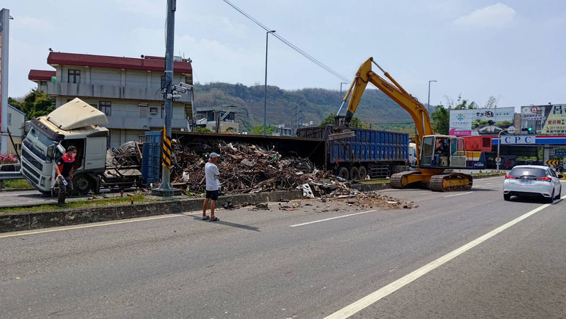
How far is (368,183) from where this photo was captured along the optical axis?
2106cm

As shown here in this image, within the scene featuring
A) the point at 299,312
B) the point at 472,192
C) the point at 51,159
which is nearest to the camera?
the point at 299,312

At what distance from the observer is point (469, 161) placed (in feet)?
80.7

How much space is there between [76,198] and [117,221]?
402cm

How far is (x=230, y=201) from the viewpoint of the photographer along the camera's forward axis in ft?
44.5

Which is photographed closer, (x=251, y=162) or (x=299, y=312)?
(x=299, y=312)

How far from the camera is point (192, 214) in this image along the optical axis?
11805 millimetres

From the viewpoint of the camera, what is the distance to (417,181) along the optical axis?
22.2 m

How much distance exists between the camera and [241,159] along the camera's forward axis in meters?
17.0

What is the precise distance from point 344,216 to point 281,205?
2782mm

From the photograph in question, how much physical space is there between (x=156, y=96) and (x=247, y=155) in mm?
29361

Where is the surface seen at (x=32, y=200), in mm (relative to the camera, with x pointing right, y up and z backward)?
(-8156, -1350, -13586)

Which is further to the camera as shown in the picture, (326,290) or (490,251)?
(490,251)

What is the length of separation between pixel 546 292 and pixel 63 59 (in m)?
45.6

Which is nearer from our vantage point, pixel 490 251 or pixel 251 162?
pixel 490 251

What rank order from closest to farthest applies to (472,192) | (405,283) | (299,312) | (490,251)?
(299,312), (405,283), (490,251), (472,192)

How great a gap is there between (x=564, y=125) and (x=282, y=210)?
187 ft

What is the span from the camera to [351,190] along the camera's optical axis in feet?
56.7

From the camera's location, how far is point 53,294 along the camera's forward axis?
4926 millimetres

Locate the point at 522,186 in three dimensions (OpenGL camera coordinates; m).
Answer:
(9.34, -1.03, -16.25)

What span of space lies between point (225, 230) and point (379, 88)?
44.9ft

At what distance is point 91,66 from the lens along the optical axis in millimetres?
42688

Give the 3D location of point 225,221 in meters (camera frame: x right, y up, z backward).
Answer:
(-1.46, -1.56, -10.52)
